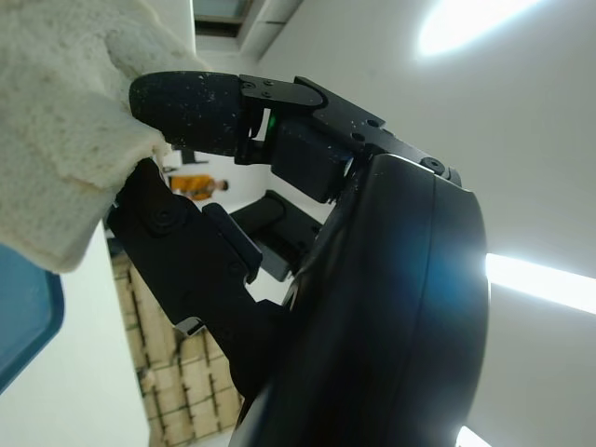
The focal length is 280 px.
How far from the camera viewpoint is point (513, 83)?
1.548 metres

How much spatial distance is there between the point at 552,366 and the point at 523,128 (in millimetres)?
1379

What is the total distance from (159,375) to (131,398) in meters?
2.676

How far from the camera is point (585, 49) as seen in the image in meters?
1.194

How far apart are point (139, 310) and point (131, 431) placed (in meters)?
2.499

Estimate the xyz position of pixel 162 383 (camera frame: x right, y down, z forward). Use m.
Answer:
(-1.247, 1.606, 2.743)

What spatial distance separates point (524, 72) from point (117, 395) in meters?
2.150

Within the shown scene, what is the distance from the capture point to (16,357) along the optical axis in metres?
0.211

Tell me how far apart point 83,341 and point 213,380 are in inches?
120.78

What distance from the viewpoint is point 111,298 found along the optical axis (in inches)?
20.28

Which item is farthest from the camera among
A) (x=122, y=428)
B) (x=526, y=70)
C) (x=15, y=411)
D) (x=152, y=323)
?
(x=152, y=323)

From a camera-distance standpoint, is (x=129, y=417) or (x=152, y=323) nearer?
(x=129, y=417)

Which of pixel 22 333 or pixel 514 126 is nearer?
pixel 22 333

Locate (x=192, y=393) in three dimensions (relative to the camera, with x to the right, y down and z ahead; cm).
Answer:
(-99.3, 177.8, 285.9)

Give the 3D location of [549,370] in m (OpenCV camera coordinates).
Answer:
(1.531, 0.881, 1.594)

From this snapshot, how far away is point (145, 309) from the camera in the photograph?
2.690m

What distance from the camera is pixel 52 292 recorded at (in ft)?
0.938

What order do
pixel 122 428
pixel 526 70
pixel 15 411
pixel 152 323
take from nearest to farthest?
1. pixel 15 411
2. pixel 122 428
3. pixel 526 70
4. pixel 152 323

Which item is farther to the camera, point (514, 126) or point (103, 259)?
point (514, 126)

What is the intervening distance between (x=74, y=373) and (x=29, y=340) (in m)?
0.117

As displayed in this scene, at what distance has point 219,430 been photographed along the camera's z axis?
2932 mm

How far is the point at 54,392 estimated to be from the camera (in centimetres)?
26.7

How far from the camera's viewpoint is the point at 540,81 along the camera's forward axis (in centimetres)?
141.4
